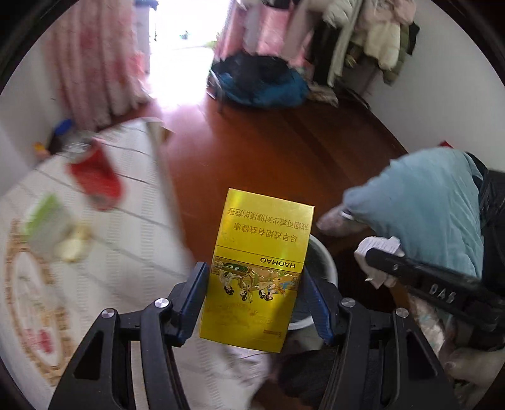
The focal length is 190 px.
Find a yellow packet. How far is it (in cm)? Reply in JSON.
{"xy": [262, 242], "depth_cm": 11.5}
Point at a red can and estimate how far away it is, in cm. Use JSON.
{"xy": [90, 167], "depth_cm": 16.4}
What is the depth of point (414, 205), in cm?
27.5
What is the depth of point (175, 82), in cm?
119.9
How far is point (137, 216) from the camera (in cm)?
24.8
